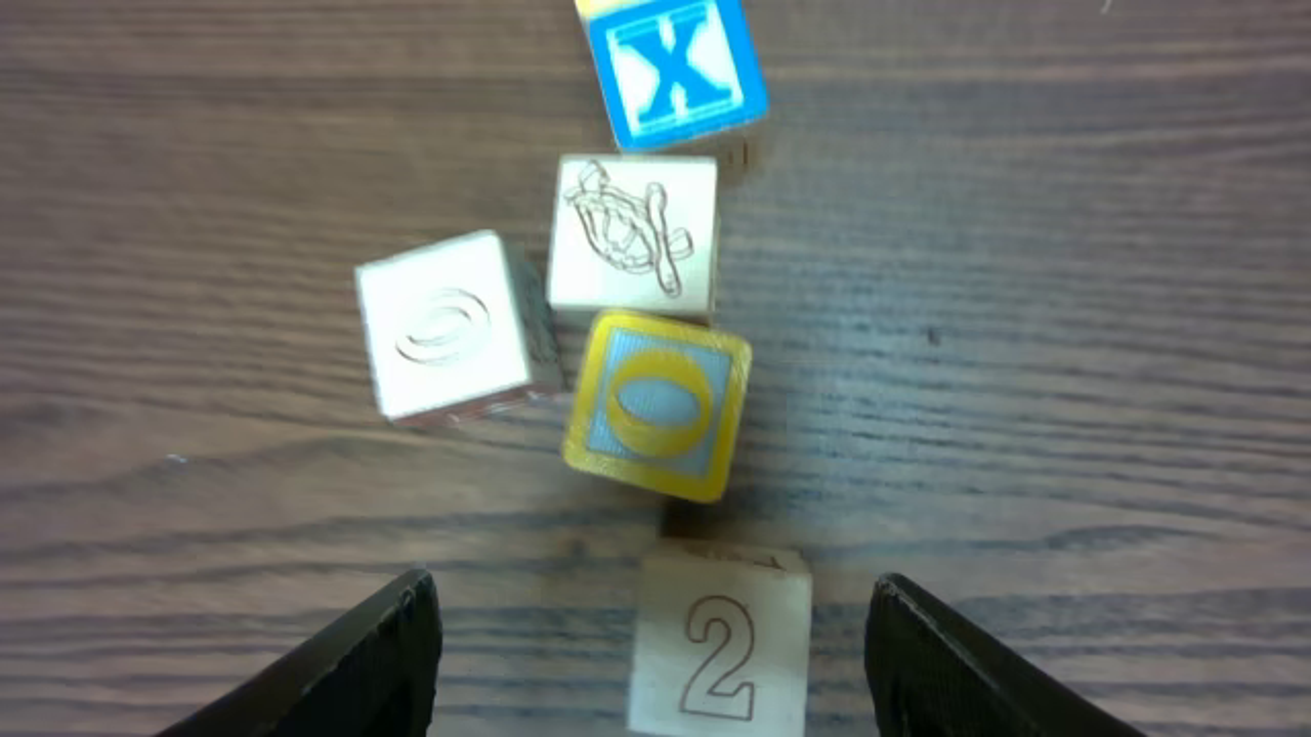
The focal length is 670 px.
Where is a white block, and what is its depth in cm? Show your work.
Pixel: (722, 656)
Edges: (637, 635), (809, 646)
Span in pixels = sqrt((809 - 637)**2 + (646 - 635)**2) = 172 px
Real span ~ 2.9 cm
Distance = focal length * real span / span in pixels = 670 * 2.9 / 172 = 11.3 cm
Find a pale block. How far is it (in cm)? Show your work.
Pixel: (636, 234)
Edges: (553, 234), (715, 239)
Span in pixels = sqrt((715 - 553)**2 + (239 - 234)**2) = 162 px
Real span ~ 3.0 cm
Distance = focal length * real span / span in pixels = 670 * 3.0 / 162 = 12.4 cm
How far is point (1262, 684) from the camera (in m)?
0.13
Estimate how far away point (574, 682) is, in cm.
14.5
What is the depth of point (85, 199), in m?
0.17
